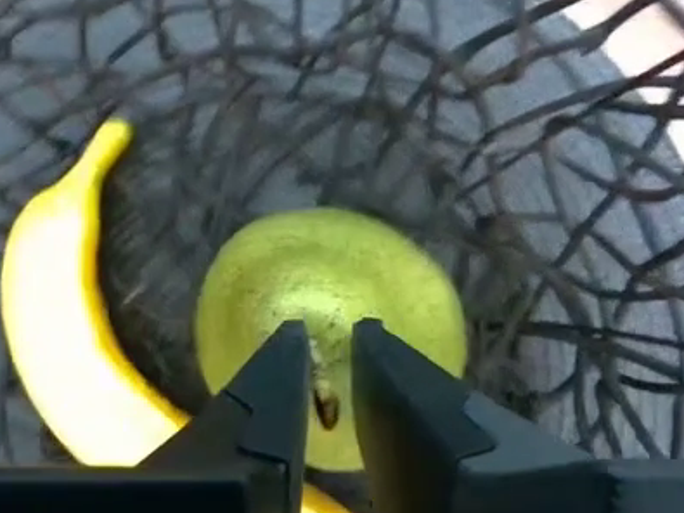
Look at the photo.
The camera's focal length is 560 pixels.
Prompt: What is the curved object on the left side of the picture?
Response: Banana

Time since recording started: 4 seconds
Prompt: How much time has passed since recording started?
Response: 4 seconds have passed since recording started.

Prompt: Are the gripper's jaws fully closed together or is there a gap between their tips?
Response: Gap between them

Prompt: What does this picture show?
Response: A dark gripper reaches toward a round green fruit lying beside a yellow banana in a dark woven wire-like basket.

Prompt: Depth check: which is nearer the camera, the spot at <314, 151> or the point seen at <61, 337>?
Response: the point seen at <61, 337>

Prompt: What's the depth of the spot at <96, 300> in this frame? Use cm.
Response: 19.9 centimetres

